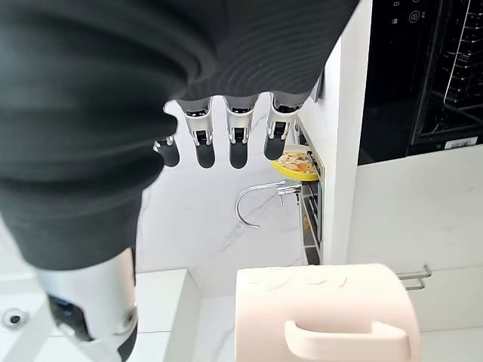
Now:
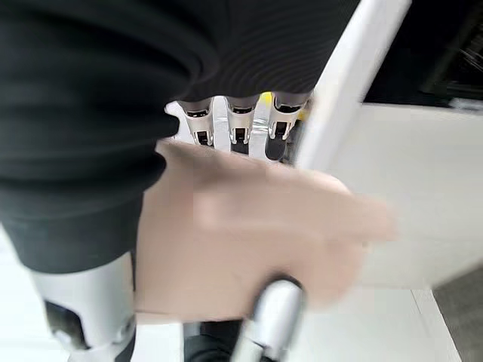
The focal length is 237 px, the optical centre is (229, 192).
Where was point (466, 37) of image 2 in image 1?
[425, 101]
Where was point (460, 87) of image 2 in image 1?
[440, 134]
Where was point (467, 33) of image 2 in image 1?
[425, 99]
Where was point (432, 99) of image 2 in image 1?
[420, 148]
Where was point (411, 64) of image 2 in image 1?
[388, 130]
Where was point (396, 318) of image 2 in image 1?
out of view
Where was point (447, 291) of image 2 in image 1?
out of view
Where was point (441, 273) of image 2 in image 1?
out of view
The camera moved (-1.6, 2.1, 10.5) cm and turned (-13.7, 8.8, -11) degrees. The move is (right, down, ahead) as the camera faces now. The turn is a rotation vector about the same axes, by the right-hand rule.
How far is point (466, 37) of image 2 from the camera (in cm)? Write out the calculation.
Same point in image 1: (425, 101)
Lens distortion: too large to triangulate
Estimated depth ≈ 32.9 cm
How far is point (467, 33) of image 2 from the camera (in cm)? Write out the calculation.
Same point in image 1: (425, 99)
Lens distortion: too large to triangulate
Estimated depth ≈ 32.4 cm
